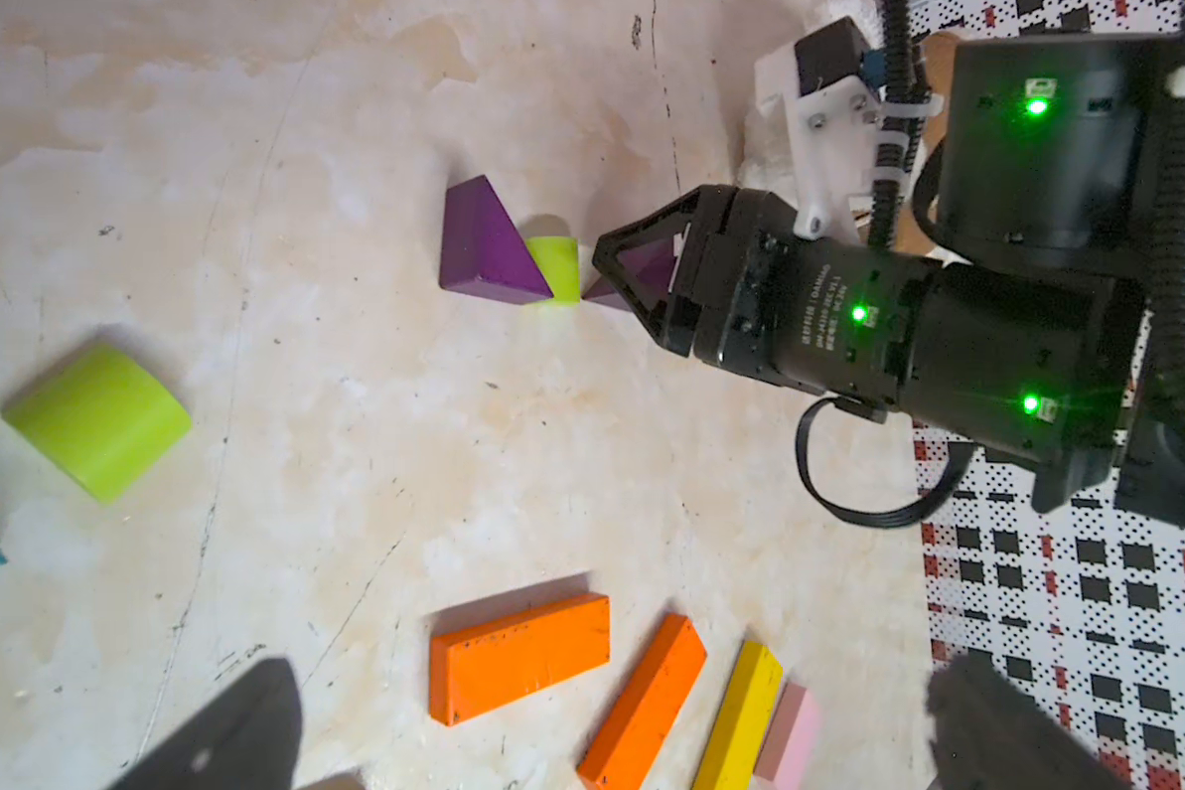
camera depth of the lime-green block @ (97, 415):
18.7 cm
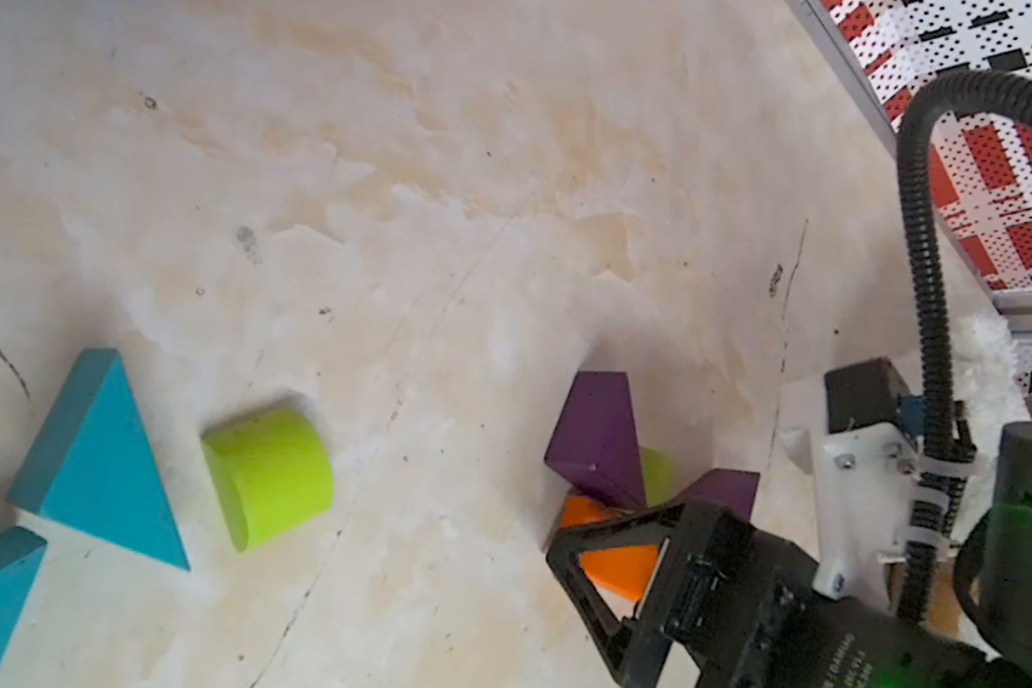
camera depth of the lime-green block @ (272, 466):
24.6 cm
